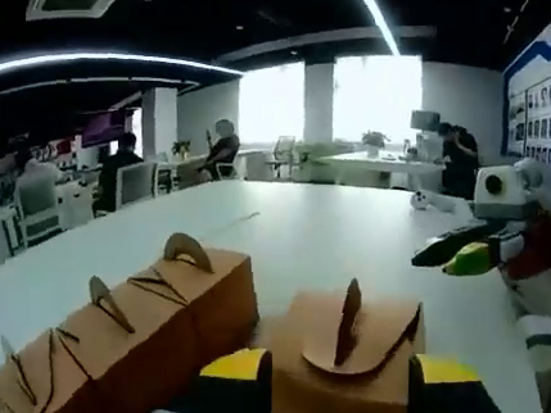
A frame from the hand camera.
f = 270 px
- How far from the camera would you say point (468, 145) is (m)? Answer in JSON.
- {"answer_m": 2.7}
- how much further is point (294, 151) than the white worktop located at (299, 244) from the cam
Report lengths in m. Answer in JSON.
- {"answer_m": 4.3}
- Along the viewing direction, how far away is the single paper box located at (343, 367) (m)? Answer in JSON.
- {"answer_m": 0.1}
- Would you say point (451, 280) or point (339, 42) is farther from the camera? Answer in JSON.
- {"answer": "point (339, 42)"}
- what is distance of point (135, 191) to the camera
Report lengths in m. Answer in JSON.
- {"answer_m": 2.0}
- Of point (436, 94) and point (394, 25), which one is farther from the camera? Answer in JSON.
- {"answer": "point (436, 94)"}
